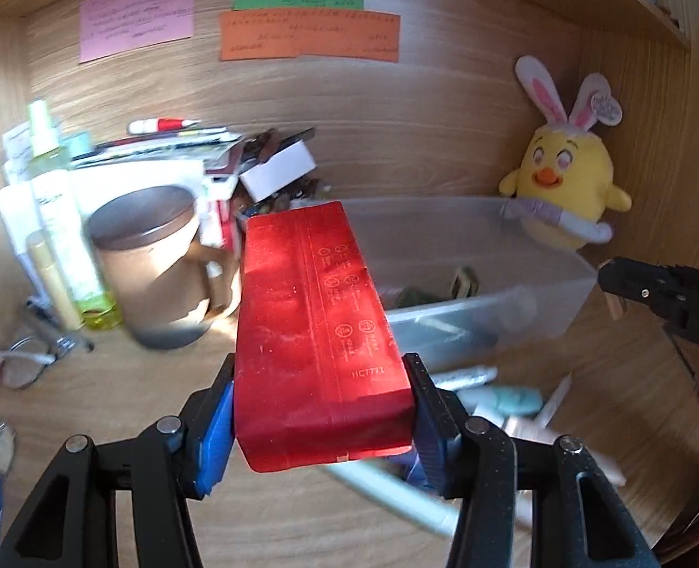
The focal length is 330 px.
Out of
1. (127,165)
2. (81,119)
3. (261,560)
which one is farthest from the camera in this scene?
(81,119)

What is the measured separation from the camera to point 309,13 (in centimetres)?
27.8

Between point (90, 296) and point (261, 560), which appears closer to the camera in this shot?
point (261, 560)

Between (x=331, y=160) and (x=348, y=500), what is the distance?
366mm

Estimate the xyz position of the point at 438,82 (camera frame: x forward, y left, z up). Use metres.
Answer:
(0.363, -0.119, 0.258)

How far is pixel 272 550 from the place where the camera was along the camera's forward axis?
0.454 ft

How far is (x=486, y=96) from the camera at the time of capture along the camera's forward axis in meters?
0.385

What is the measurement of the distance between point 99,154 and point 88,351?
0.186 metres

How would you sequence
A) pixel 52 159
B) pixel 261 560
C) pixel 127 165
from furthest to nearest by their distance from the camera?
pixel 127 165, pixel 52 159, pixel 261 560

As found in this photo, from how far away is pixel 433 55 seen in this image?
1.110ft

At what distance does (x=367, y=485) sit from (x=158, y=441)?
0.471ft

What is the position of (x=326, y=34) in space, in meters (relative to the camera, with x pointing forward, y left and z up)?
(0.299, 0.020, 0.283)

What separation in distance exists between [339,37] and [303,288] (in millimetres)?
334

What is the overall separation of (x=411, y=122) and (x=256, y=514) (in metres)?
0.439

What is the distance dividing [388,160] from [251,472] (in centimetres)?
38.7

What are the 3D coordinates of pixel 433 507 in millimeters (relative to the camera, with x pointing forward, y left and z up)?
(155, -50, -128)

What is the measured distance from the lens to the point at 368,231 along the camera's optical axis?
33.9 cm

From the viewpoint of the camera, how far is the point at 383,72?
34.3 centimetres

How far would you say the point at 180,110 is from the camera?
0.311 meters

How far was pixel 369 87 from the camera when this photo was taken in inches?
13.86

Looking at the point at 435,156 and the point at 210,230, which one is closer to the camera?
the point at 210,230

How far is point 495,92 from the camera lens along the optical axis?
0.382 m

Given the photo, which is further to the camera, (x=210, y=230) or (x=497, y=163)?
(x=497, y=163)
